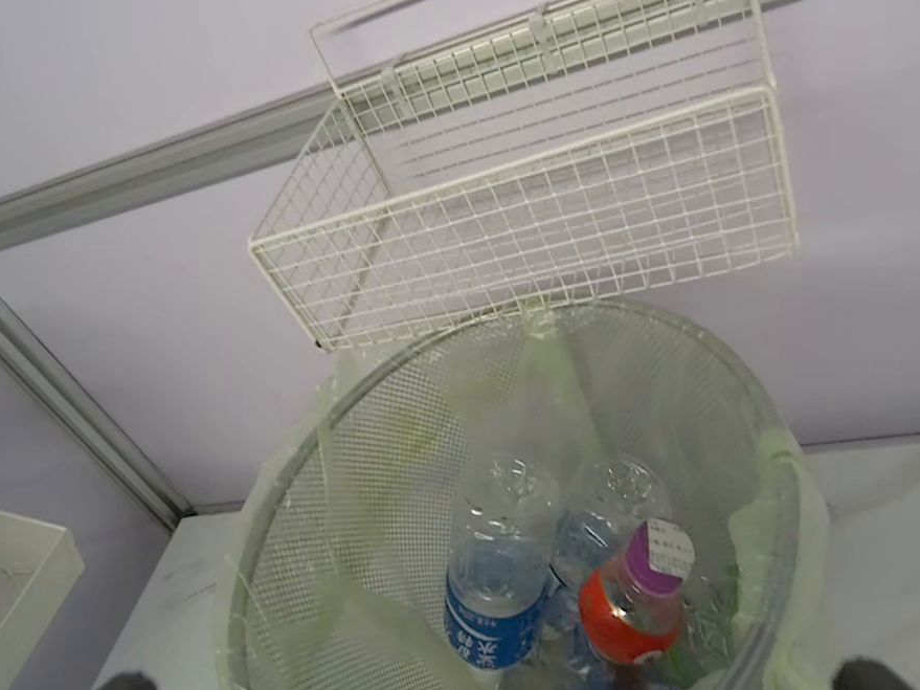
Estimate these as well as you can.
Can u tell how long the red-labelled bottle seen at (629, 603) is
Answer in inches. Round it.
3
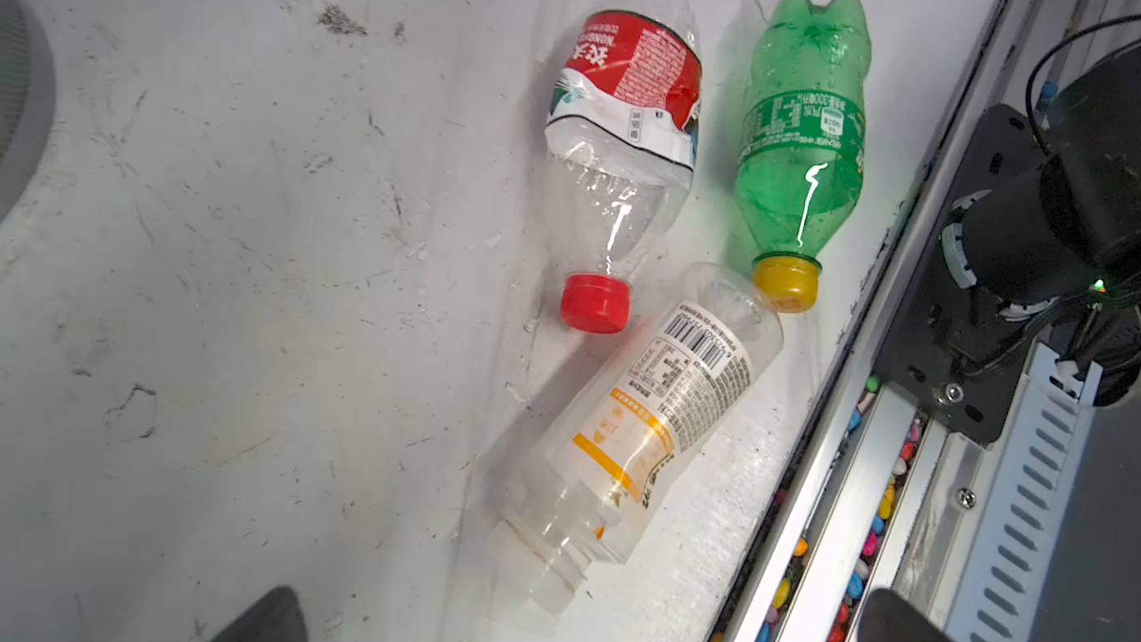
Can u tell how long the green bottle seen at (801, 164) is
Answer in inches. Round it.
6
